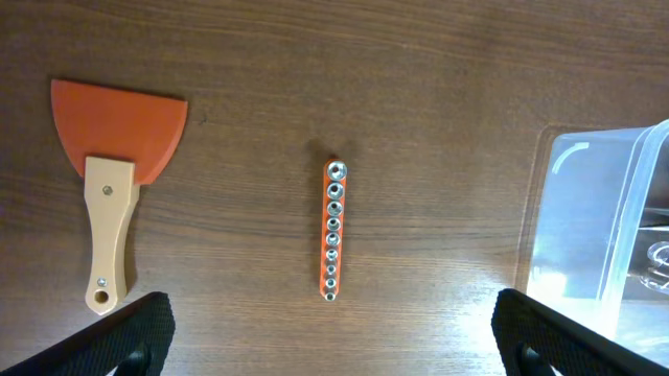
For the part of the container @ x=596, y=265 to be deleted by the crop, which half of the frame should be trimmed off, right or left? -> right
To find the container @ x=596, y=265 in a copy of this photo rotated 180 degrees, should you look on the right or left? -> left
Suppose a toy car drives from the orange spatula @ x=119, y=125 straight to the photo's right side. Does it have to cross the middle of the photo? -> yes
